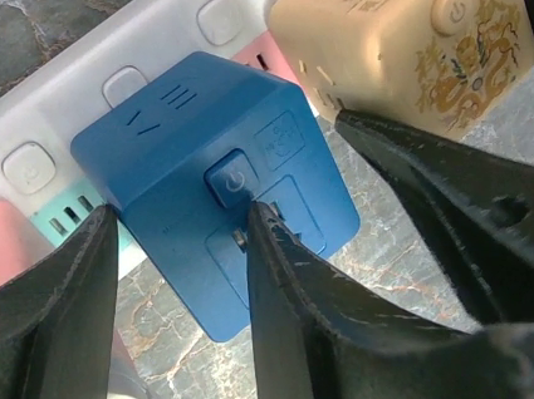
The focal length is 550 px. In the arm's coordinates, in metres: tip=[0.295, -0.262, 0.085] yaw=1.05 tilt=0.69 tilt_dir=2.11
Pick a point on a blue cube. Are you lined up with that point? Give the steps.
Blue cube: at (187, 146)
Spot straight below the gripper: (181, 215)
Error right in the picture ≈ 0.001 m
Error up in the picture ≈ 0.020 m
Picture right, in the arm's axes = (cos(yaw), sin(yaw)) = (cos(1.05), sin(1.05)) = (0.498, 0.867)
Picture up, in the arm's axes = (-sin(yaw), cos(yaw)) = (-0.867, 0.498)
Move = error right × picture right + error up × picture up = 0.001 × (0.498, 0.867) + 0.020 × (-0.867, 0.498) = (-0.017, 0.011) m
Goal = tip + move = (0.295, -0.262) + (-0.017, 0.011) = (0.278, -0.251) m
Length of the move = √((-0.017)² + 0.011²) = 0.02025 m
Lined up (within 0.02 m)? 0.02025 ≥ 0.02, so no
